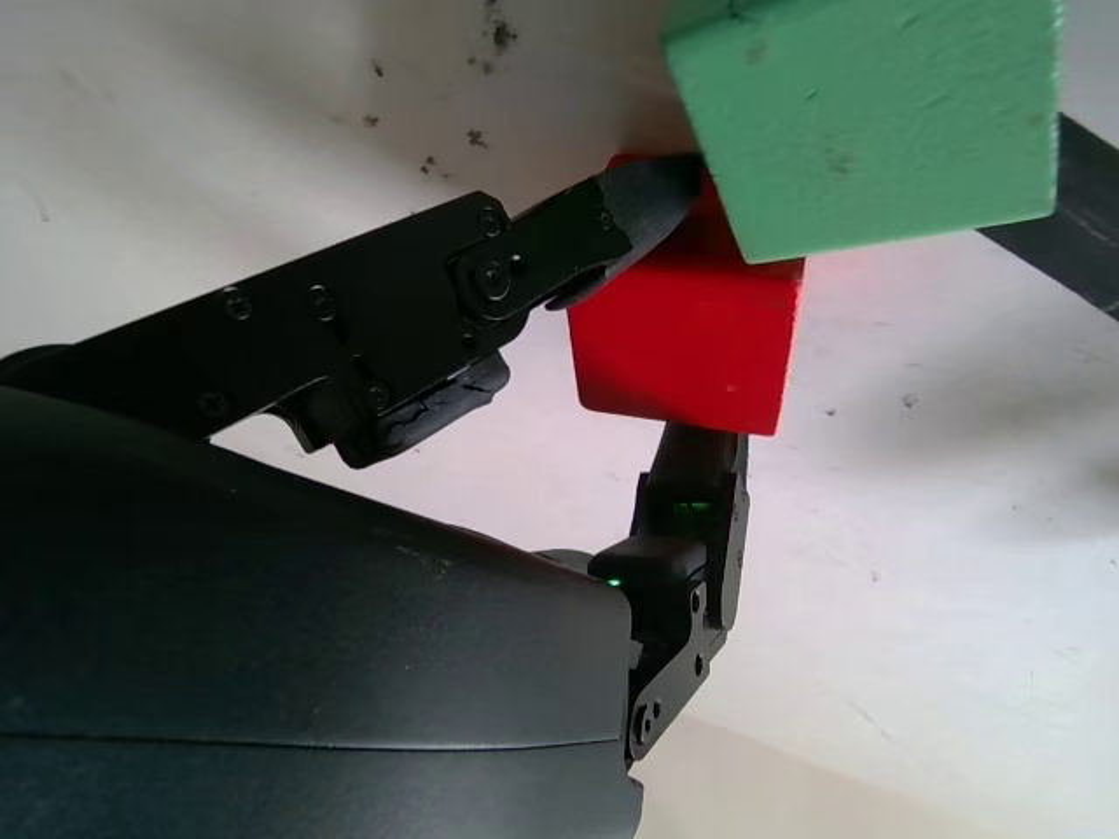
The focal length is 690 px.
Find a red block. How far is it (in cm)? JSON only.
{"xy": [686, 339], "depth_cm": 13.8}
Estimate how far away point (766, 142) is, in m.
0.106
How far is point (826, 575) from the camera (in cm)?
32.1
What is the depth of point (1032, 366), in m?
0.188
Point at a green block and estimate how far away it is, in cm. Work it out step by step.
Position in the image: (857, 121)
Edge pixels: (695, 131), (1056, 131)
Size in pixels = 1056 − 695 = 361 px
Real size ≈ 5.0 cm
Depth = focal length × real size / size in pixels = 690 × 5.0 / 361 = 9.6 cm
